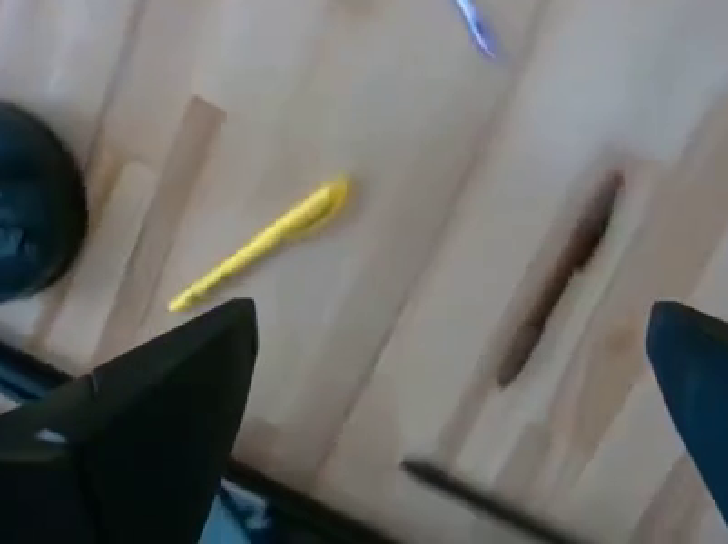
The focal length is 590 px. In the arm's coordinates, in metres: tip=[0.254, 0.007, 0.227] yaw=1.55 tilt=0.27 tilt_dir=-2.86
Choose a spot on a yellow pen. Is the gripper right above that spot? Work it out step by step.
Yellow pen: pixel (320, 207)
Spot straight below the gripper: (453, 220)
Gap right in the picture ≈ -0.076 m
Gap up in the picture ≈ 0.007 m
Picture right, in the arm's axes = (cos(yaw), sin(yaw)) = (cos(1.55), sin(1.55)) = (0.021, 1.000)
Picture up, in the arm's axes = (-sin(yaw), cos(yaw)) = (-1.000, 0.021)
Move = gap right · picture right + gap up · picture up = -0.076 · (0.021, 1.000) + 0.007 · (-1.000, 0.021) = (-0.009, -0.076) m
Target = tip + move = (0.254, 0.007) + (-0.009, -0.076) = (0.245, -0.069) m
Distance to move = √((-0.009)² + (-0.076)²) = 0.077 m
Lined up (within 0.02 m)? 0.077 ≥ 0.02, so no
